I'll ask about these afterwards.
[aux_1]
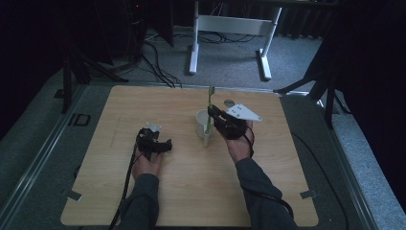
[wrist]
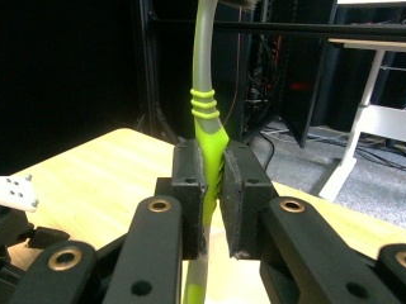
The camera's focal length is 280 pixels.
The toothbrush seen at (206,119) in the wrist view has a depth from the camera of 9.6 centimetres.
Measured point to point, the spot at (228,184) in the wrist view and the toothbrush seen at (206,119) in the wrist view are 2.4 centimetres apart.
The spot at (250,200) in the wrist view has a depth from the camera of 7.6 centimetres.
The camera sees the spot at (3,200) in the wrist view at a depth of 20.1 centimetres.
